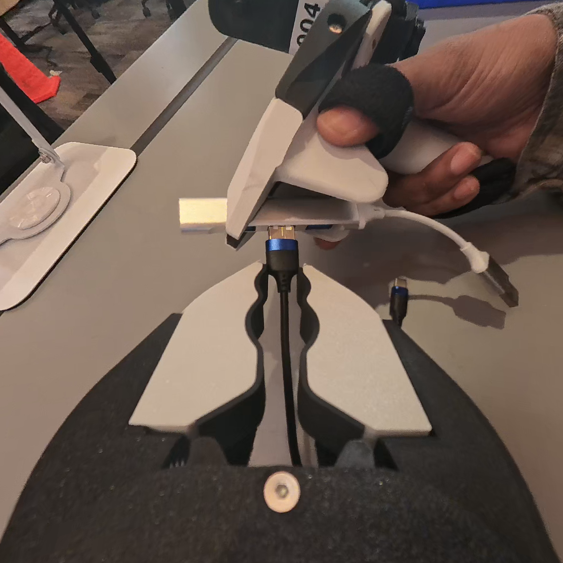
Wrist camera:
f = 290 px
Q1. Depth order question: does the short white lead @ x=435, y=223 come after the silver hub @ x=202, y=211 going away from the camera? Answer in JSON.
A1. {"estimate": true}

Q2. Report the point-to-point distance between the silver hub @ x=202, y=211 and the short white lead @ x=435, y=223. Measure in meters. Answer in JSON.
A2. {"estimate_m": 0.120}

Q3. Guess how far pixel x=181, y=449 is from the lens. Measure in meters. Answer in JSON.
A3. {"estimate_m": 0.060}

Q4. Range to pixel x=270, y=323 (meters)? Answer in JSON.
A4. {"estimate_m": 0.216}

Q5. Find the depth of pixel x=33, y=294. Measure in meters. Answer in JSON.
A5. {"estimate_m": 0.293}

